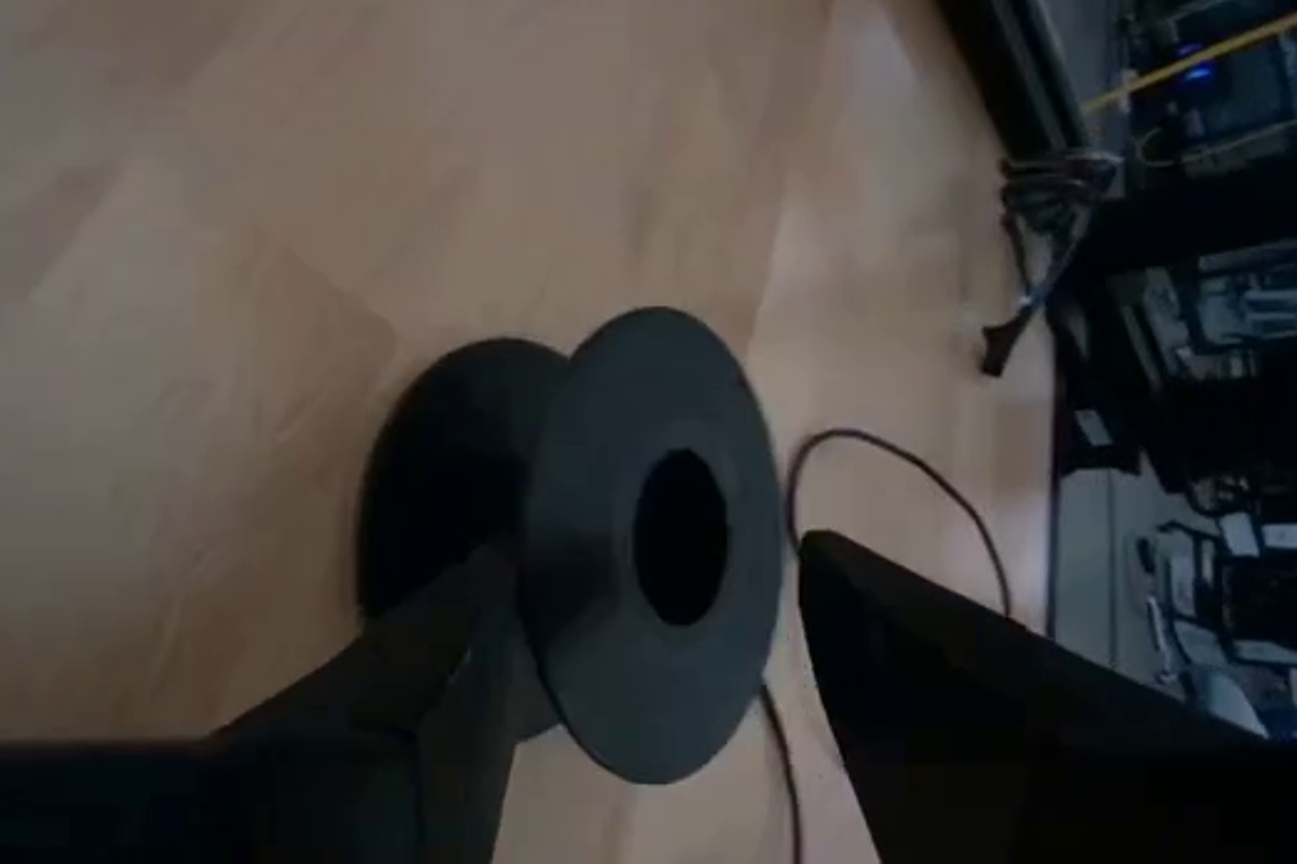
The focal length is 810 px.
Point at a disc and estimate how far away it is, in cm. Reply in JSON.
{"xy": [650, 524], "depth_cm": 12.1}
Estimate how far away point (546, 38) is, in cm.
16.1
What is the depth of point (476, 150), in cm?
14.5
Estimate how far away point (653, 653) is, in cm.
11.0
